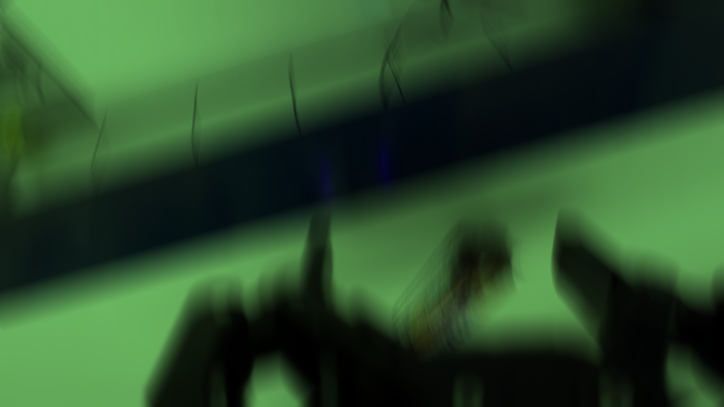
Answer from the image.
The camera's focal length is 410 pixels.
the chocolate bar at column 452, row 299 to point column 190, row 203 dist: 5.7 inches
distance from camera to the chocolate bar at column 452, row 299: 8.8 inches
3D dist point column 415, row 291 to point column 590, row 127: 5.1 inches
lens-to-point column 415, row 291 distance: 9.8 inches
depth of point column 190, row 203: 8.0 inches
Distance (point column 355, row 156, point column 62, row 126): 35.5 inches
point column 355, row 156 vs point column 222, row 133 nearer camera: Point column 355, row 156
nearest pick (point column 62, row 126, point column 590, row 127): Point column 590, row 127
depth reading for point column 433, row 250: 8.5 inches
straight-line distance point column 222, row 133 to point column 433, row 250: 25.8 inches
